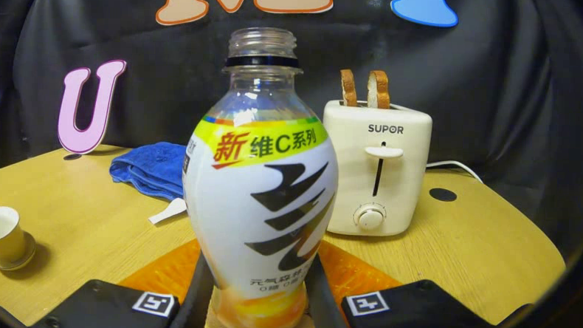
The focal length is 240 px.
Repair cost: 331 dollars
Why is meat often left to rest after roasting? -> Resting lets the juices settle back into the meat so it stays moist when cut.
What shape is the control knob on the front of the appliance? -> Round
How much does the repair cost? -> The repair costs 331 dollars.
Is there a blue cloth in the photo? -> Yes, there is a blue cloth.
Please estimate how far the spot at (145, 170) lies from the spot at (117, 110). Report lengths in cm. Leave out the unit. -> 26.7
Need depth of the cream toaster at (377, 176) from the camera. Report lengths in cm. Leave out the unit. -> 26.4
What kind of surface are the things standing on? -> They are on a light wooden table.
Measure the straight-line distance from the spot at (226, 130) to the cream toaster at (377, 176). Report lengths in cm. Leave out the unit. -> 22.6
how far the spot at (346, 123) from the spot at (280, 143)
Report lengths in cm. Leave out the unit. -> 20.3
